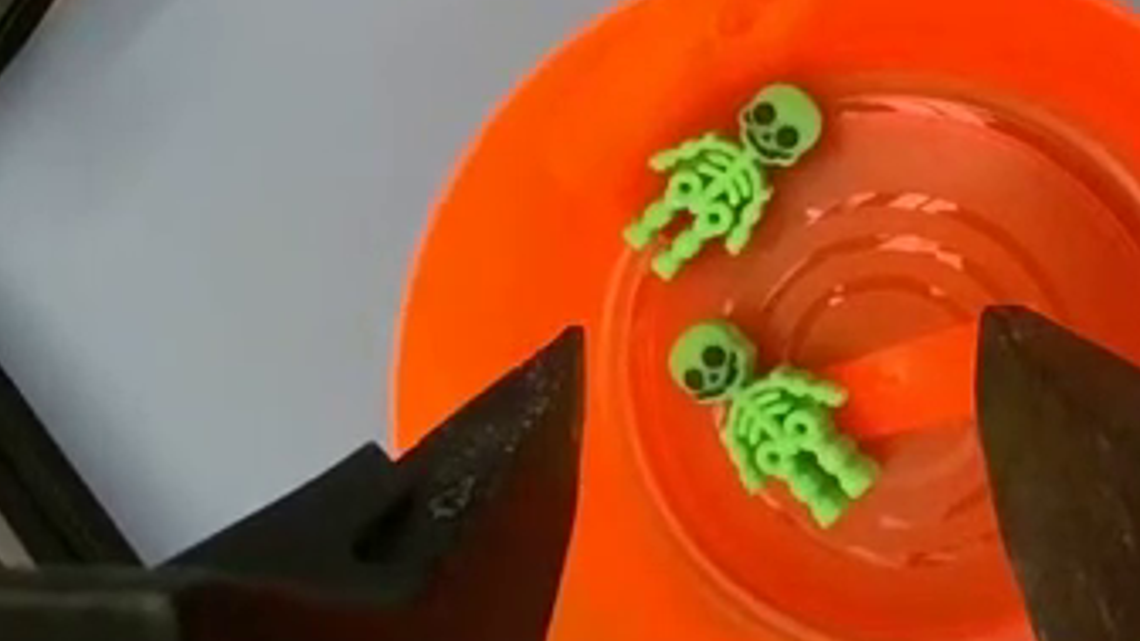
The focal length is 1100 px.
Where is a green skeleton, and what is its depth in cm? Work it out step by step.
Position in the image: (717, 167)
Edge pixels: (652, 267), (779, 86)
Size in pixels = √((779 − 652)² + (267 − 86)²) = 221 px
Actual size ≈ 3.3 cm
Depth = focal length × actual size ÷ size in pixels = 1100 × 3.3 ÷ 221 = 16.4 cm
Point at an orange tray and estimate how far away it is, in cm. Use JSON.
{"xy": [1056, 174], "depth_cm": 15.8}
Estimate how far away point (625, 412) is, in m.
0.180
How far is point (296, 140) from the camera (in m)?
0.208
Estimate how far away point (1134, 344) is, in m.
0.156
